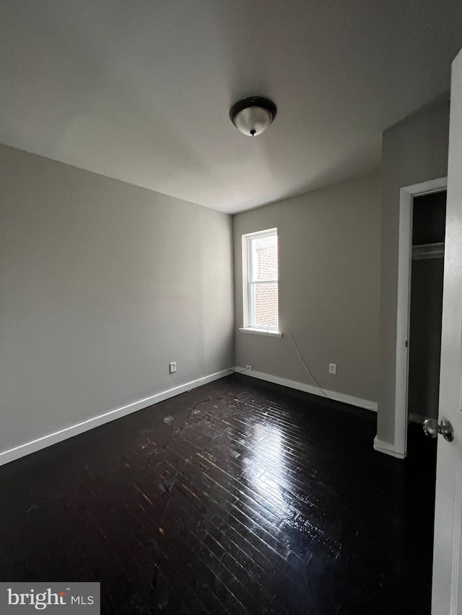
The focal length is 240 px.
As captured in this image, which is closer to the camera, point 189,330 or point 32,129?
point 32,129

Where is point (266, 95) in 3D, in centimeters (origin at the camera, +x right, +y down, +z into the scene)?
(22, -129, 148)

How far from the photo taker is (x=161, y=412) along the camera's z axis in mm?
2703

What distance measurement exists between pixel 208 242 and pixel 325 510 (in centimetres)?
308

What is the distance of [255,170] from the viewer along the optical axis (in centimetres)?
238

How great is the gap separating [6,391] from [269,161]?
2.93 meters

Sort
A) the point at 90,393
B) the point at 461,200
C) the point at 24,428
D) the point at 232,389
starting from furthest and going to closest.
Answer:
the point at 232,389 > the point at 90,393 > the point at 24,428 > the point at 461,200

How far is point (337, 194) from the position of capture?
274 cm

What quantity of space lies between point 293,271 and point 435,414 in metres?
2.04

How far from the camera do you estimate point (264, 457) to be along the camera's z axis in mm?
1930

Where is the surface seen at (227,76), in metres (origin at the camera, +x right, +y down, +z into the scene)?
(-0.02, -1.27, 1.34)

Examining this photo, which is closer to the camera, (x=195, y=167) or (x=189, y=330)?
(x=195, y=167)

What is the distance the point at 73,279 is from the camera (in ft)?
7.43

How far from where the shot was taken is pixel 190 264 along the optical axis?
3264mm

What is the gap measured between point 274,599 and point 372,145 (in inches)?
116

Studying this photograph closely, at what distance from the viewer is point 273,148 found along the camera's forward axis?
201 centimetres

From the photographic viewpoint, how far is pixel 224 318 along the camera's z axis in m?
3.80

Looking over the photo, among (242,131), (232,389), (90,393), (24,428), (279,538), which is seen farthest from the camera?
(232,389)

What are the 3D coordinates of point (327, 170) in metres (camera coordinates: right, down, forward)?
(0.96, -1.37, 2.43)

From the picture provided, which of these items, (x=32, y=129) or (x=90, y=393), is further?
(x=90, y=393)

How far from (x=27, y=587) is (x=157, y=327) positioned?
6.95 feet

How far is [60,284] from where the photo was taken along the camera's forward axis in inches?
86.1

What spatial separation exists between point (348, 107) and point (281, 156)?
24.9 inches
